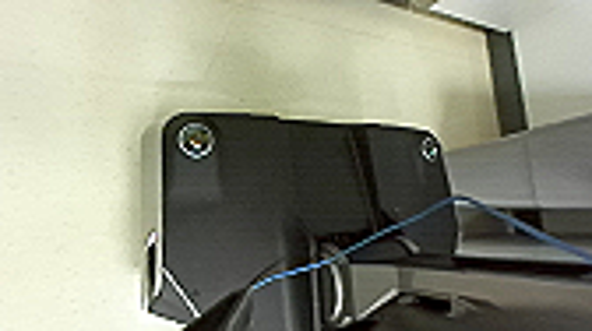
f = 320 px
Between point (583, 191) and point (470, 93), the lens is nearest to point (583, 191).
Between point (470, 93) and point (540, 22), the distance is 350 mm.
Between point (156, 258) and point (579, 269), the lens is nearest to point (579, 269).
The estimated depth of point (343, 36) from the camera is 1082 mm.
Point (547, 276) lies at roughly 266 mm from the camera.
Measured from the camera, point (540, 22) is 1256 mm away.
